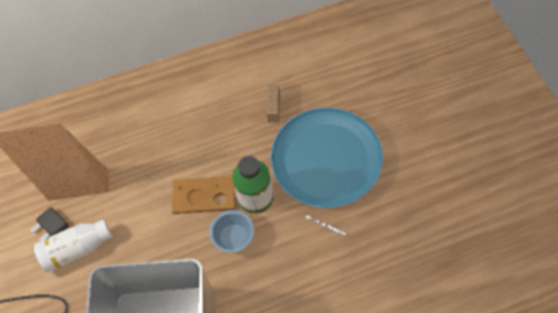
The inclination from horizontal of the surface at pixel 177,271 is 90°.
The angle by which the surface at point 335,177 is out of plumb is 90°.
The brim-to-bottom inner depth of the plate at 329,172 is 1.5 cm.
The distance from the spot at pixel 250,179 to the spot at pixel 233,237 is 11.1 cm.
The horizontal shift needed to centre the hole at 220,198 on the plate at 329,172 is 17.8 cm.
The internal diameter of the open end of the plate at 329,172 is 17.1 cm.
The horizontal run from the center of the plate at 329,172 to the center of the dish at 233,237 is 19.0 cm.
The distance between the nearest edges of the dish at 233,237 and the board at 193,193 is 1.6 cm.
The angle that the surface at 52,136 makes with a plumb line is 0°.
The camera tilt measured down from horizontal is 63°.
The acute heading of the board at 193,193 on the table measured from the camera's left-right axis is 2°.
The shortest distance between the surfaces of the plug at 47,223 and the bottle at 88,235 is 0.9 cm.
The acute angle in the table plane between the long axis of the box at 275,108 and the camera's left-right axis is 88°.
